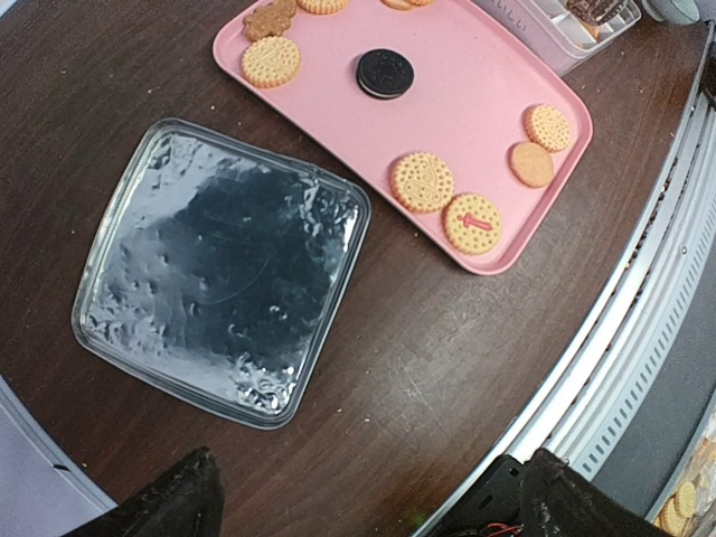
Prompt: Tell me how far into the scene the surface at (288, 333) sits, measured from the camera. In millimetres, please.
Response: 258 mm.

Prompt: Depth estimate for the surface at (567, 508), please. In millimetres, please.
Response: 66 mm.

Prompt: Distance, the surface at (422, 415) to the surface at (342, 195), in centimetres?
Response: 17.5 cm.

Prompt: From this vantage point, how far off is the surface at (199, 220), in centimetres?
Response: 25.1 cm.

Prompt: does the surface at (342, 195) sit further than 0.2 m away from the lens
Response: Yes.

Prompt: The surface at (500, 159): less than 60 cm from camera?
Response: Yes.

